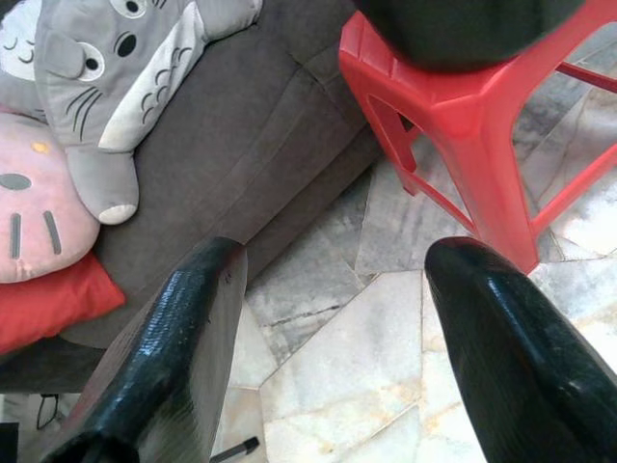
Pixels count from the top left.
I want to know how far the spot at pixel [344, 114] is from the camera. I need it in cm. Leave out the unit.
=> 66.8
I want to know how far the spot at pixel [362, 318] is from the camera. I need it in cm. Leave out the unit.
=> 82.4
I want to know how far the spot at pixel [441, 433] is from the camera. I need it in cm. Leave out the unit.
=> 67.2
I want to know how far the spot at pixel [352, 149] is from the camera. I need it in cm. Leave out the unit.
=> 75.4
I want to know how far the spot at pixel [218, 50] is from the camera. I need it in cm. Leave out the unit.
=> 70.3
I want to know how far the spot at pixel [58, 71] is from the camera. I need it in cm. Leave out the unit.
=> 61.0
